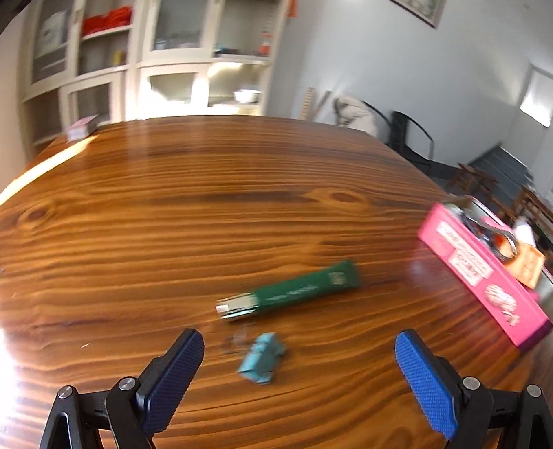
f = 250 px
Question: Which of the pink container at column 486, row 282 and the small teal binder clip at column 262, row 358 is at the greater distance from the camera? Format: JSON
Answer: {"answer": "pink container"}

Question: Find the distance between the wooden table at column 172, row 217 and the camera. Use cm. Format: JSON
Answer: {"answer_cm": 26.2}

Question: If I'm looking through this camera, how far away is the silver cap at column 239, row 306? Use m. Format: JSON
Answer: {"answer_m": 0.170}

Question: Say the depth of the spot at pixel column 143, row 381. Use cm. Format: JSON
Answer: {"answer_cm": 6.5}

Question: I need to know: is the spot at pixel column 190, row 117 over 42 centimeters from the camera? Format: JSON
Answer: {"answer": true}

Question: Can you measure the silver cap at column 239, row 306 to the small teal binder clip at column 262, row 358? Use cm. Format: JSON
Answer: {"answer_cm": 4.2}

